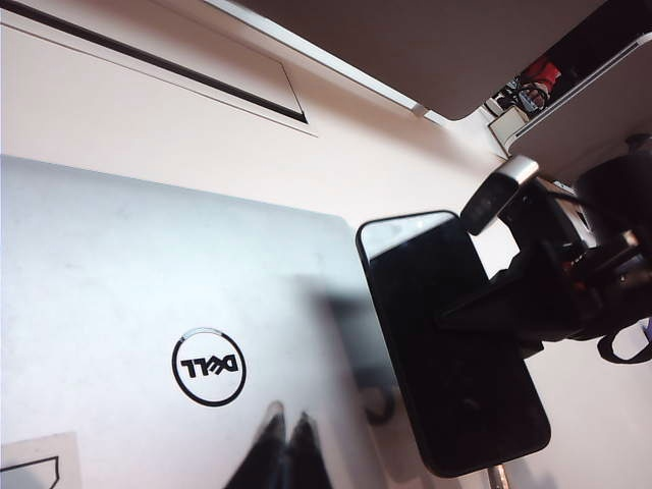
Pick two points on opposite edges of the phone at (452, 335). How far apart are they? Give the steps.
Real size: about 16.2 cm
Opposite edges: (414, 215), (493, 465)
Size in pixels = sqrt((493 - 414)^2 + (465 - 215)^2) = 262 px
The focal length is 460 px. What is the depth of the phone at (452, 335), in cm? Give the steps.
Depth = focal length * real size / size in pixels = 460 * 16.2 / 262 = 28.4 cm
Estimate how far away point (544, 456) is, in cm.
43.6
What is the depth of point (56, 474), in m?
0.16
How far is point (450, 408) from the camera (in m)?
0.27
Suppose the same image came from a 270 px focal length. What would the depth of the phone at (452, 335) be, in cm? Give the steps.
Depth = focal length * real size / size in pixels = 270 * 16.2 / 262 = 16.7 cm
